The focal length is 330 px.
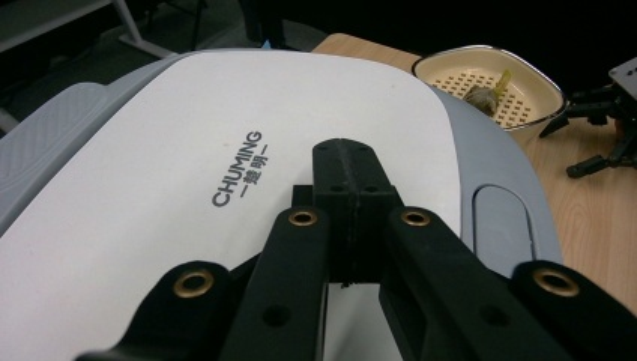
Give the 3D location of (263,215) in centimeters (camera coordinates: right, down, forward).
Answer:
(-1.6, 1.1, 10.1)

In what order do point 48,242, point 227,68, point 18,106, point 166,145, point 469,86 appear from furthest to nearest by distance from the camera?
point 18,106 > point 469,86 > point 227,68 > point 166,145 > point 48,242

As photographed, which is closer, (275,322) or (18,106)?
(275,322)

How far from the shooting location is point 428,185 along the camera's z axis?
0.120m

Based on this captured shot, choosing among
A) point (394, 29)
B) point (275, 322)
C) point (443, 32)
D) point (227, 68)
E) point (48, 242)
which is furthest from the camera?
point (394, 29)

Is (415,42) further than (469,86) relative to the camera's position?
Yes

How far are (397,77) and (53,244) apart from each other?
0.154 m

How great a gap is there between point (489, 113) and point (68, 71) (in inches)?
81.46

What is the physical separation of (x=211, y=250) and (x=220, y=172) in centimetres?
3.8

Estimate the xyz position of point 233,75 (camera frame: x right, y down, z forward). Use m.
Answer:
(-0.041, -0.051, 0.158)

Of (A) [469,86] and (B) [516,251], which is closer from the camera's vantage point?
(B) [516,251]

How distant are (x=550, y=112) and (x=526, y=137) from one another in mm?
44

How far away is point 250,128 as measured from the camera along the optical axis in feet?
0.446

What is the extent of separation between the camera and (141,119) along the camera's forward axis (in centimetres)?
14.0

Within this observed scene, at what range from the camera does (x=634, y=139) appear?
39.5 centimetres

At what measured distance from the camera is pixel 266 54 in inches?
6.71

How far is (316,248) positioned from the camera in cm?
6.6

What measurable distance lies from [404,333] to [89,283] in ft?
0.281

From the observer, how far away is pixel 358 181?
88mm

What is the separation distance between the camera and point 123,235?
0.107 meters

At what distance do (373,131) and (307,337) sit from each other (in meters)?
0.097

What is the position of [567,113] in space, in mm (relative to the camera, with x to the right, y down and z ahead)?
(356, -94, 459)

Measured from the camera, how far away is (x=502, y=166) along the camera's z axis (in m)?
0.129
